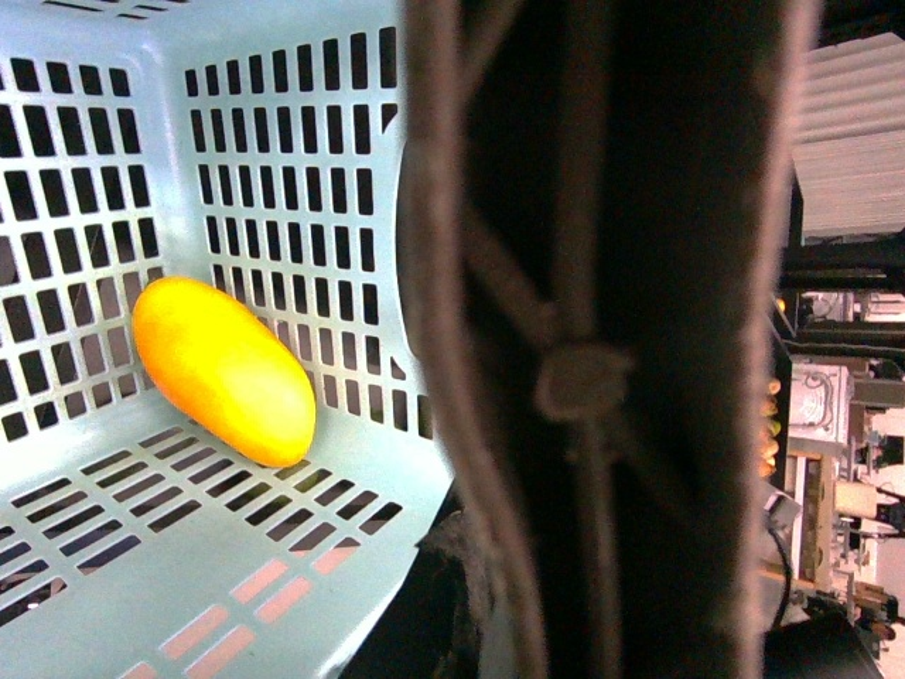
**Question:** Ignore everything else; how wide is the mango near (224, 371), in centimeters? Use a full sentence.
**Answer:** The true width of the mango near (224, 371) is 5.9 centimeters.

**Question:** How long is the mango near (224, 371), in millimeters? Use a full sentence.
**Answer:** A ruler laid along the mango near (224, 371) would read about 121 millimeters.

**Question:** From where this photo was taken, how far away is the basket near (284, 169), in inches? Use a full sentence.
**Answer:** Measured from the camera, the basket near (284, 169) is 11.0 inches away.

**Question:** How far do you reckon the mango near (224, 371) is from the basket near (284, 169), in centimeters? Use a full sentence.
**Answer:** The estimated distance from the basket near (284, 169) to the mango near (224, 371) is 10.4 centimeters.

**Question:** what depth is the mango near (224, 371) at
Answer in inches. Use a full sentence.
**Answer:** The depth of the mango near (224, 371) is 10.8 inches.

